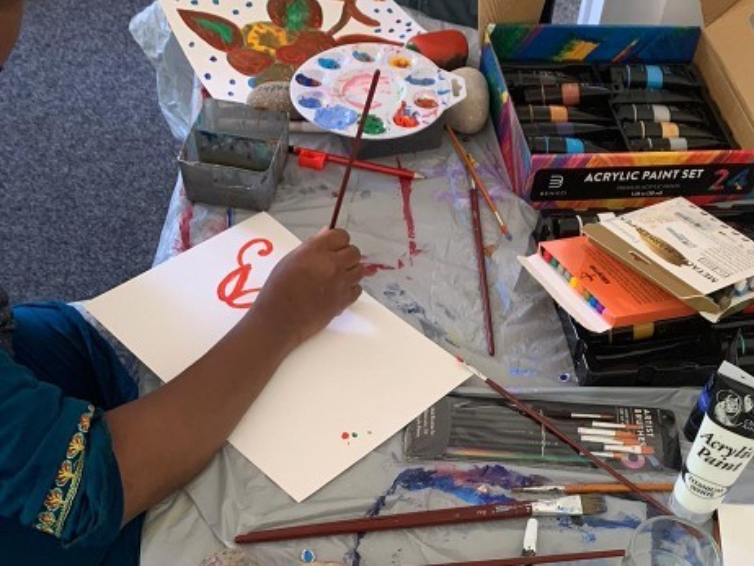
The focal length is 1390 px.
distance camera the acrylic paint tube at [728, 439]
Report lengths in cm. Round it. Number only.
106

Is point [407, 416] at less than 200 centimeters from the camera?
Yes.

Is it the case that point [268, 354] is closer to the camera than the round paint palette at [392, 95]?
Yes.

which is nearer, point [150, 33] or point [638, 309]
point [638, 309]

